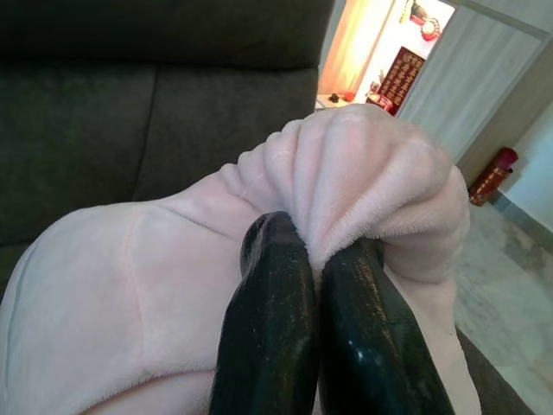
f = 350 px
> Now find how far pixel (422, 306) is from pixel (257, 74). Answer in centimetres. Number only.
44.1
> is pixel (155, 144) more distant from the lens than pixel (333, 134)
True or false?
True
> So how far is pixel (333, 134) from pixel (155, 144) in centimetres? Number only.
38.6
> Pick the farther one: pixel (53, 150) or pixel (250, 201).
pixel (53, 150)
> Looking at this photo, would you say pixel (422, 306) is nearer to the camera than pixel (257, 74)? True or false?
True
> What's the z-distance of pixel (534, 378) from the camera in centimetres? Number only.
113.2
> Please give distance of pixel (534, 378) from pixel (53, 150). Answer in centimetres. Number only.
145.8
